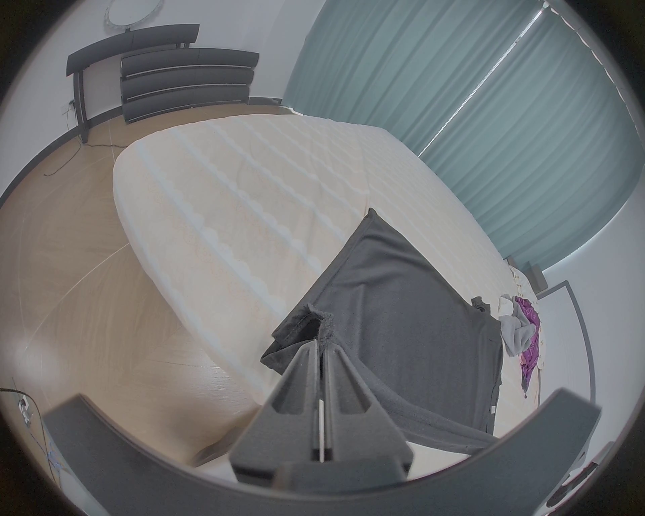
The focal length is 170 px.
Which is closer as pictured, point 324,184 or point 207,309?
point 207,309

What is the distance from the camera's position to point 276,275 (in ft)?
0.656

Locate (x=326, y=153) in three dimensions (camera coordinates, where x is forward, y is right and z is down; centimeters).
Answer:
(41.5, 1.2, -27.5)

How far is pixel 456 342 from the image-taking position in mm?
277

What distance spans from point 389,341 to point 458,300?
278 millimetres

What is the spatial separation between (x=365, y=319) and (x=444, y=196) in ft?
3.083

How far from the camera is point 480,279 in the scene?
50.1 cm

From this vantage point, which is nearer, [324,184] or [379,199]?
[324,184]

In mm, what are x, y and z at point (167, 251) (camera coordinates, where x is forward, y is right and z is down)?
(157, -176, -7)

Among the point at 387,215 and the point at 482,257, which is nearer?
the point at 387,215

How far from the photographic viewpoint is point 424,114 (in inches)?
40.90

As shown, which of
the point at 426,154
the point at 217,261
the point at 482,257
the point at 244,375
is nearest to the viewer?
the point at 244,375

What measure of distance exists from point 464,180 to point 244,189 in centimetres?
169.5

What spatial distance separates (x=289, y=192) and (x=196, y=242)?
6.50 inches

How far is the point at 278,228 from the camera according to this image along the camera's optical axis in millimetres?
233

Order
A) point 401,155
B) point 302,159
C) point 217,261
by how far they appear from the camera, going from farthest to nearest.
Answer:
point 401,155 → point 302,159 → point 217,261

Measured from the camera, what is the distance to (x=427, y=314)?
0.273m

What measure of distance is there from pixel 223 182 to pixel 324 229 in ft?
0.565

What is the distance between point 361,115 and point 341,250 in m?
1.744

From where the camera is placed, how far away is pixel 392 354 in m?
0.203

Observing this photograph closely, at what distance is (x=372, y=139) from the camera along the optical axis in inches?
27.96

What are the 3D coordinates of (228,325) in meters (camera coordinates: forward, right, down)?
(0.154, -0.093, 0.067)

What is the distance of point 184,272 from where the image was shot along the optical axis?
0.157m
